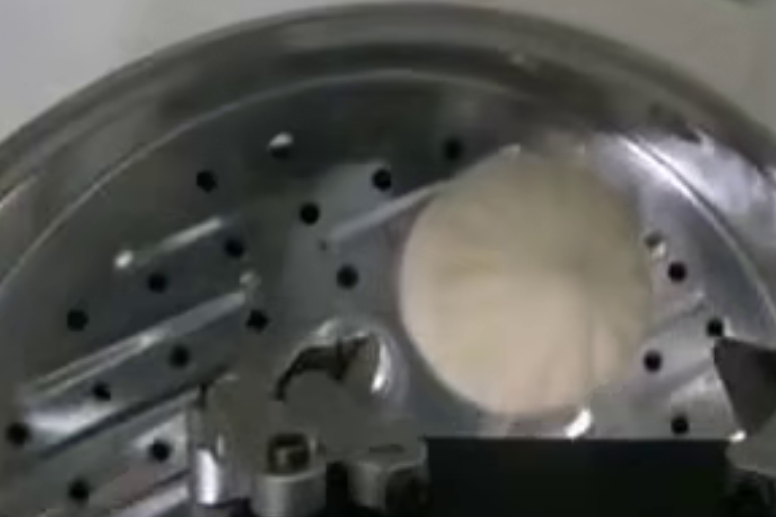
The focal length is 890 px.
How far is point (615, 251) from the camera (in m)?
0.250
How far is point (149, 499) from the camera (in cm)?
26.0
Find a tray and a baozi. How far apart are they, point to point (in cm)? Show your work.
Tray: pixel (152, 348), depth ≈ 26.4 cm
Baozi: pixel (524, 289), depth ≈ 24.5 cm
Difference across the image ≈ 11.3 cm
Depth difference = 26.4 - 24.5 = 1.9 cm
Total distance = √(difference across the image² + depth difference²) = √(11.3² + 1.9²) = 11.5 cm
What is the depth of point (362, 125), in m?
0.270
